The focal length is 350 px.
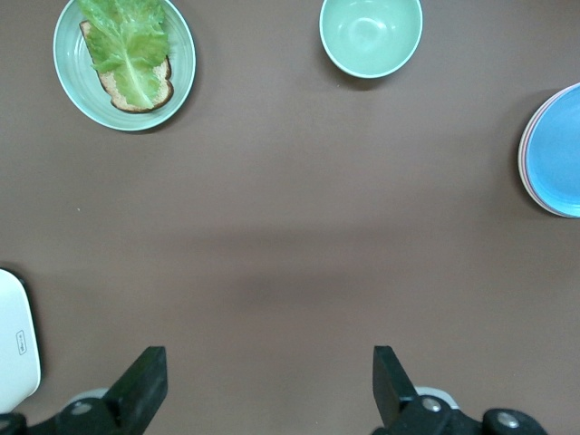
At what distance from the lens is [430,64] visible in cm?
51.1

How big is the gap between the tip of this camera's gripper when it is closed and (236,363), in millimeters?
478

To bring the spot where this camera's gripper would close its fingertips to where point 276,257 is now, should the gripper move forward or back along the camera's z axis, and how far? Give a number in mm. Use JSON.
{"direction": "forward", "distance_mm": 399}

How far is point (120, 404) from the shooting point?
0.374ft

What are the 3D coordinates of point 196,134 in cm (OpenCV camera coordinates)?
(-14.6, -13.1, 53.0)

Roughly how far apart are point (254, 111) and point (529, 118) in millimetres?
415

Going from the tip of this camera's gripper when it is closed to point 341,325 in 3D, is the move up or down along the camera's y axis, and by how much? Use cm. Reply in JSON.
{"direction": "down", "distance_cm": 11.1}

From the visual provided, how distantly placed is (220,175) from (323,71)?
217mm

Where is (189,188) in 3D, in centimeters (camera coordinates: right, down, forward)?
(-16.0, -5.0, 54.5)

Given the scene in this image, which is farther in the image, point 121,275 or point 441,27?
point 121,275

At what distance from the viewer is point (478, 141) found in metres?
0.530

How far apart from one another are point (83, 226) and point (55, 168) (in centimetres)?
9.8

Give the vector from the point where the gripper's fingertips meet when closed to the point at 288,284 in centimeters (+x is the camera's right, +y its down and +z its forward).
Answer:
(0.3, 3.9, 40.7)

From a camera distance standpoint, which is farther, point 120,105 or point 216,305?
point 216,305

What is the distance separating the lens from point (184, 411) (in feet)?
2.022

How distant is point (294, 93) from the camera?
519mm

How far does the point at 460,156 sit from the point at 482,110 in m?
0.074

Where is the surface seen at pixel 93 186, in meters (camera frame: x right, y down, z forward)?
(-0.311, -0.055, 0.545)

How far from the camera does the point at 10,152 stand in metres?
0.537

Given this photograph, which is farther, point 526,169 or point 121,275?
point 121,275

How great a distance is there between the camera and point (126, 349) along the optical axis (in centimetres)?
59.5

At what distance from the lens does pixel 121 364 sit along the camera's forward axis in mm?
600

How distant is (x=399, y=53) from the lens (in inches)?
18.61

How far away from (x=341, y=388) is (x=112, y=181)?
509 millimetres

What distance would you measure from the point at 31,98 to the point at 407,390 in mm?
639
